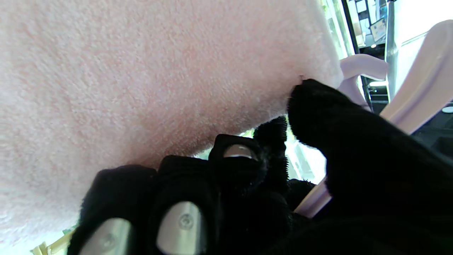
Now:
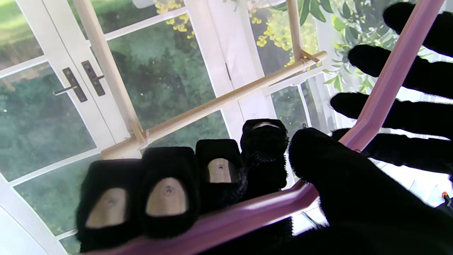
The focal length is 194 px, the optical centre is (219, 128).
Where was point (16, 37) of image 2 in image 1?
out of view
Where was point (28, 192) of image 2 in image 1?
out of view
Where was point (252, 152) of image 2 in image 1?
on the gripper
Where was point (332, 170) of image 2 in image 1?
on the gripper
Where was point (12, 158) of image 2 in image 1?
out of view
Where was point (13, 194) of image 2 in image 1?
out of view
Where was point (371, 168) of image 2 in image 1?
on the gripper
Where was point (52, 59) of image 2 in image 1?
out of view
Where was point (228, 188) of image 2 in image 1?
on the gripper
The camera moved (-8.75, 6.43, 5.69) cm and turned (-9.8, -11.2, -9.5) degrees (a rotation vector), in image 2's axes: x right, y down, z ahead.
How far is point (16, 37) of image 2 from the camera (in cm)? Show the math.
In image 1: out of view, so can't triangulate
Depth: about 36.6 cm
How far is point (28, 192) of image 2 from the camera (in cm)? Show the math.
In image 1: out of view, so can't triangulate
Depth: about 44.9 cm
